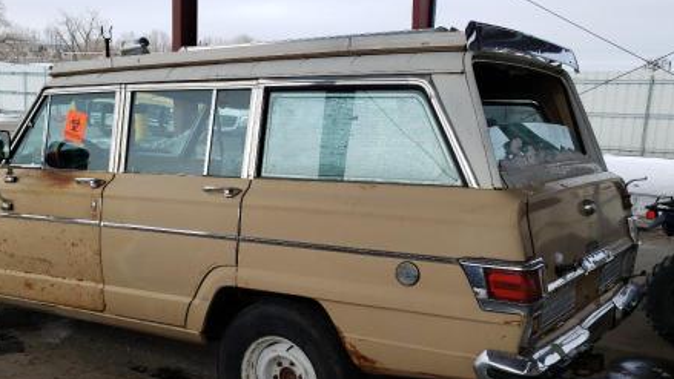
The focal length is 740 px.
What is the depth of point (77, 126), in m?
4.617
